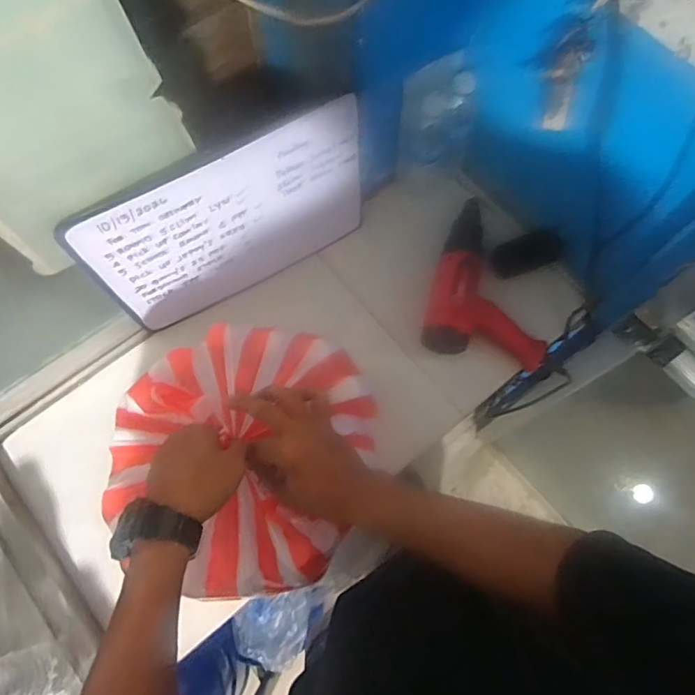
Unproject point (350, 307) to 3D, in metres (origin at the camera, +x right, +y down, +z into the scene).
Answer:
(0.005, -0.067, 0.869)

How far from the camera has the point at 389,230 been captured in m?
0.88

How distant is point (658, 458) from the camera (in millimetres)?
1495

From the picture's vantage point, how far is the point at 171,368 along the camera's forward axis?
60.1 cm

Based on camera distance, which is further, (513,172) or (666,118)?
(513,172)

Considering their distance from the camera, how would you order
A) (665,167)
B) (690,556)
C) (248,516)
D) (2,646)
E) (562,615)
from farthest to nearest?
(690,556), (2,646), (665,167), (248,516), (562,615)

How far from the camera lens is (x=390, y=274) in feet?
2.92

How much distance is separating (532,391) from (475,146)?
597 millimetres

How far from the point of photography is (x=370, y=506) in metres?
0.50

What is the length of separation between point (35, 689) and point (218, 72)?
885 millimetres

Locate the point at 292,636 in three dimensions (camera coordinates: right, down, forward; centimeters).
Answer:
(-10.9, 56.8, 102.5)

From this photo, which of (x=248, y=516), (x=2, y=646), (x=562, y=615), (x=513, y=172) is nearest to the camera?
(x=562, y=615)

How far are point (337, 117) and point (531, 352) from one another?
44.2 cm

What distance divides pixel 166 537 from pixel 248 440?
145 mm

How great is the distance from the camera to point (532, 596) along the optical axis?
43.8 centimetres

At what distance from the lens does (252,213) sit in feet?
2.34

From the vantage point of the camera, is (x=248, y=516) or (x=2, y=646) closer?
(x=248, y=516)

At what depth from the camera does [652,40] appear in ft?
1.77

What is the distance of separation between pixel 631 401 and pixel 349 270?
1.05 m

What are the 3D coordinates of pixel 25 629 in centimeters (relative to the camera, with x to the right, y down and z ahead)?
(-41.2, 36.1, 66.8)

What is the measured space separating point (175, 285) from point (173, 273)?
0.03 metres

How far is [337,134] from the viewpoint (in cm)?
67.5

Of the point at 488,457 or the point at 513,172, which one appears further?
the point at 488,457
